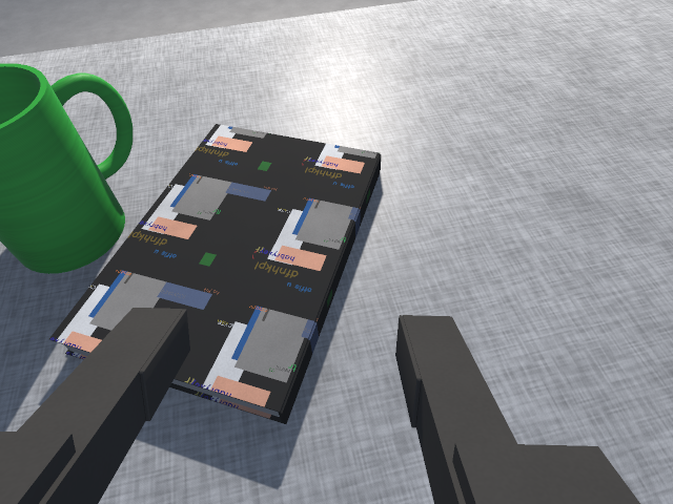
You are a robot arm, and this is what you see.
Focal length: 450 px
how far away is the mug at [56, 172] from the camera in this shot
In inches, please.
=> 8.8 inches.
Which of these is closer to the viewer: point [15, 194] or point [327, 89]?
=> Point [15, 194].
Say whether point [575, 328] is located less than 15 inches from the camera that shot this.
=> Yes.
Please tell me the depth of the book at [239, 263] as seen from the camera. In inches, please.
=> 9.6 inches.
